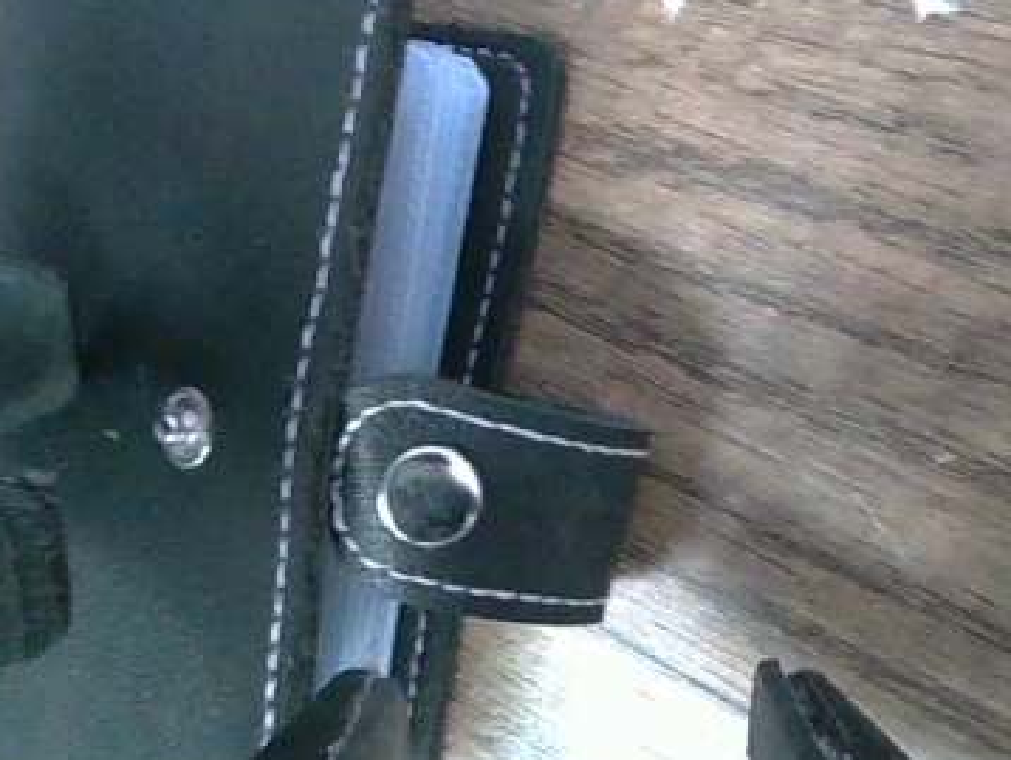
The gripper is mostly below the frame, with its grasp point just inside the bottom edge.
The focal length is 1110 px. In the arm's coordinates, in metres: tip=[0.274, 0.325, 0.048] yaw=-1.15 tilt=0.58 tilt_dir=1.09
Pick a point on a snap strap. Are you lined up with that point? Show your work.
Snap strap: at (481, 501)
Where the gripper would land: (686, 642)
Offset right in the picture ≈ -0.014 m
Offset up in the picture ≈ 0.018 m
Picture right, in the arm's axes = (cos(yaw), sin(yaw)) = (cos(-1.15), sin(-1.15)) = (0.408, -0.913)
Picture up, in the arm's axes = (-sin(yaw), cos(yaw)) = (0.913, 0.408)
Move = offset right × picture right + offset up × picture up = -0.014 × (0.408, -0.913) + 0.018 × (0.913, 0.408) = (0.011, 0.020) m
Target = tip + move = (0.274, 0.325) + (0.011, 0.020) = (0.285, 0.345) m
Distance to move = √(0.011² + 0.020²) = 0.023 m
Lined up (within 0.02 m)? 0.023 ≥ 0.02, so no
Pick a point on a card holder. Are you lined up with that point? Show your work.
Card holder: at (190, 97)
Where the gripper would land: (686, 642)
Offset right in the picture ≈ -0.045 m
Offset up in the picture ≈ 0.059 m
Picture right, in the arm's axes = (cos(yaw), sin(yaw)) = (cos(-1.15), sin(-1.15)) = (0.408, -0.913)
Picture up, in the arm's axes = (-sin(yaw), cos(yaw)) = (0.913, 0.408)
Move = offset right × picture right + offset up × picture up = -0.045 × (0.408, -0.913) + 0.059 × (0.913, 0.408) = (0.036, 0.065) m
Target = tip + move = (0.274, 0.325) + (0.036, 0.065) = (0.310, 0.390) m
Distance to move = √(0.036² + 0.065²) = 0.074 m
Lined up (within 0.02 m)? 0.074 ≥ 0.02, so no
